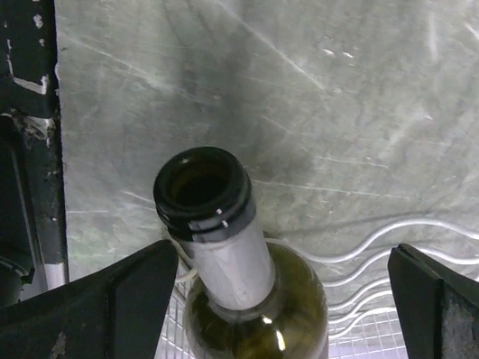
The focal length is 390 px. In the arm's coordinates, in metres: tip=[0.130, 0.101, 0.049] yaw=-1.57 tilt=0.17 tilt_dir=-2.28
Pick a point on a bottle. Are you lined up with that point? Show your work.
Bottle: pixel (257, 305)
Spot straight below the gripper: (272, 160)
Gap right in the picture ≈ -0.012 m
Gap up in the picture ≈ -0.024 m
Picture right, in the arm's axes = (cos(yaw), sin(yaw)) = (cos(-1.57), sin(-1.57)) = (0.001, -1.000)
Picture up, in the arm's axes = (-sin(yaw), cos(yaw)) = (1.000, 0.001)
Move = gap right · picture right + gap up · picture up = -0.012 · (0.001, -1.000) + (-0.024) · (1.000, 0.001) = (-0.024, 0.012) m
New position = tip + move = (0.130, 0.101) + (-0.024, 0.012) = (0.106, 0.113) m
Distance to move = √((-0.024)² + 0.012²) = 0.027 m
Lined up (within 0.02 m)? 0.027 ≥ 0.02, so no
